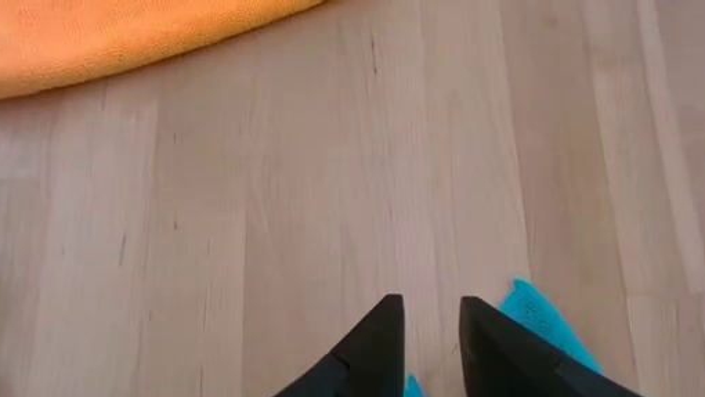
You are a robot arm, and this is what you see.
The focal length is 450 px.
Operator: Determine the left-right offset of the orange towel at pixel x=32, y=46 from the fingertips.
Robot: left 192 mm
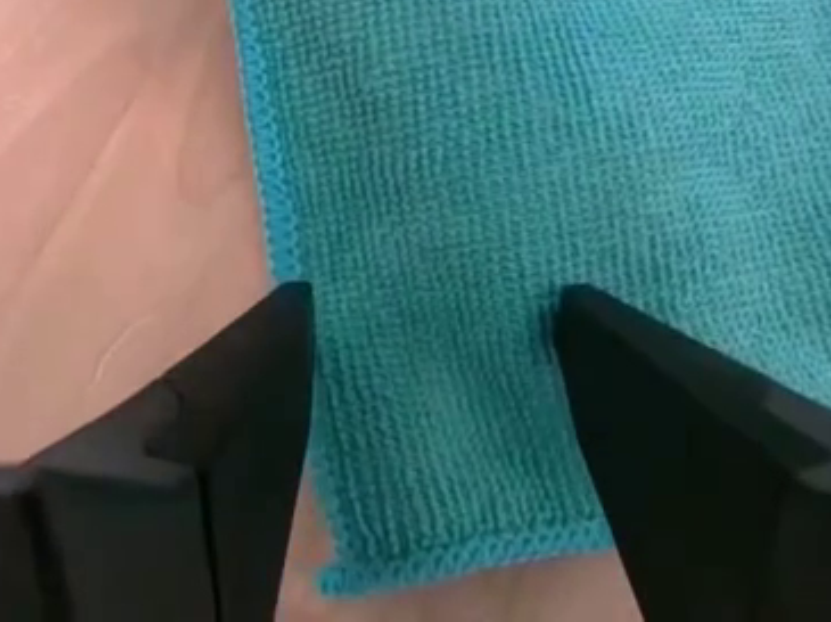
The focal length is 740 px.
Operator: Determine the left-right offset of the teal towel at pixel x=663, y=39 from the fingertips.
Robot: right 42 mm
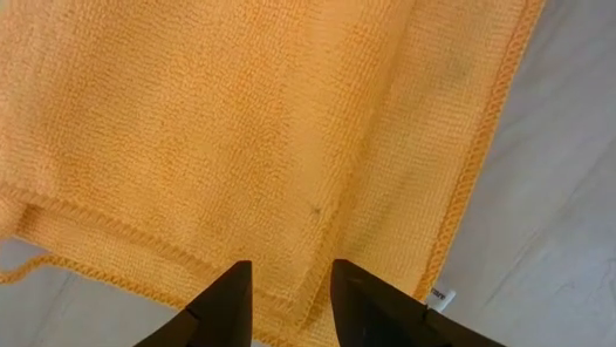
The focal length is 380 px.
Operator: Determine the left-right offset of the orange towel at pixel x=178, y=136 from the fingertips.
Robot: left 38 mm
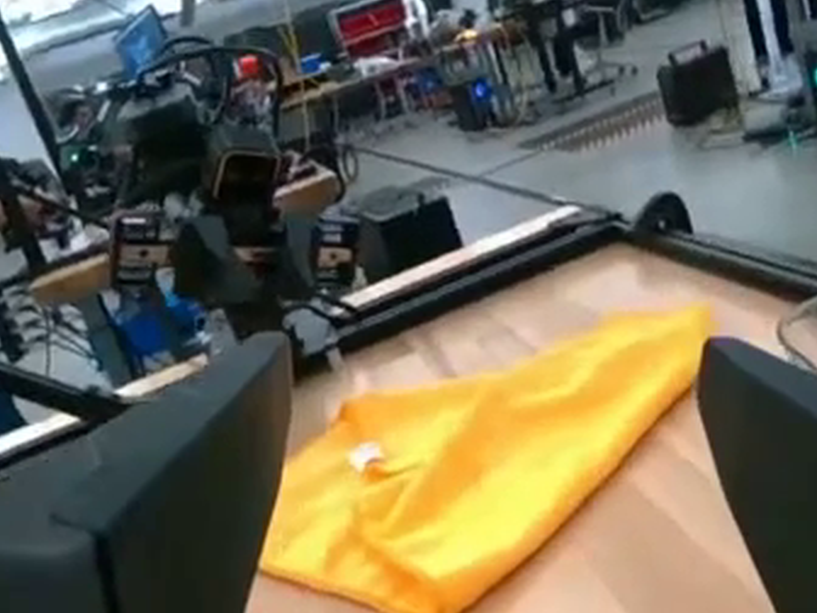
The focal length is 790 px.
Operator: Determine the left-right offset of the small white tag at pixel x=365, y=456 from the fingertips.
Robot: left 62 mm
